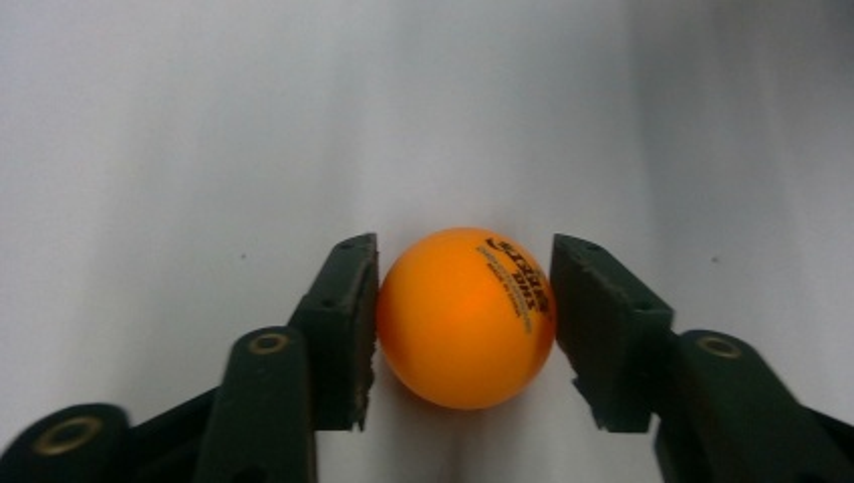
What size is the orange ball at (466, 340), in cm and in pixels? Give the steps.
Actual size: about 3.4 cm
Edges: (466, 228), (466, 407)
Size in the image = 407 - 228 = 179 px
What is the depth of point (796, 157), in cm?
13.6
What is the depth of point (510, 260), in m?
0.082
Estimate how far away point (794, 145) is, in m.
0.137
